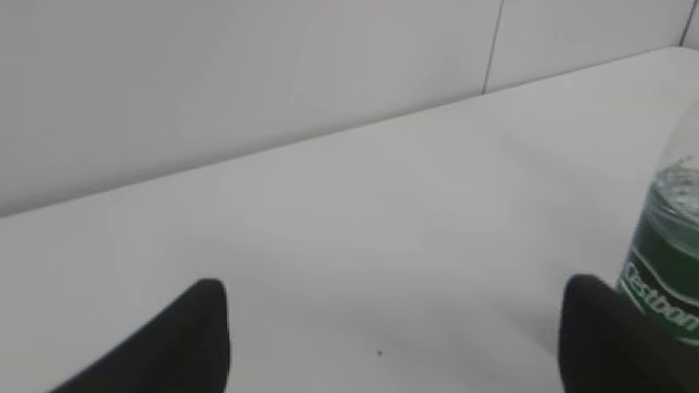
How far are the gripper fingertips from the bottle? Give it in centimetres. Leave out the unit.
13.0

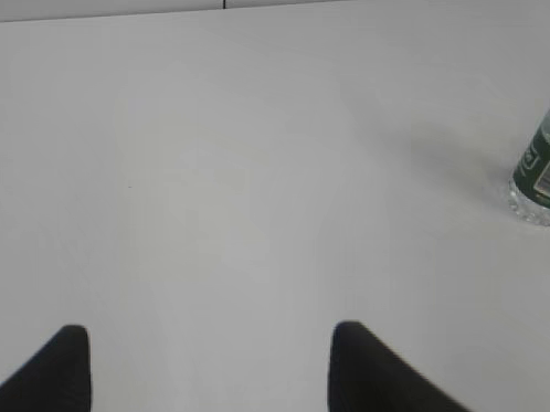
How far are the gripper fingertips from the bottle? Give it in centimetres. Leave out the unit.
40.9

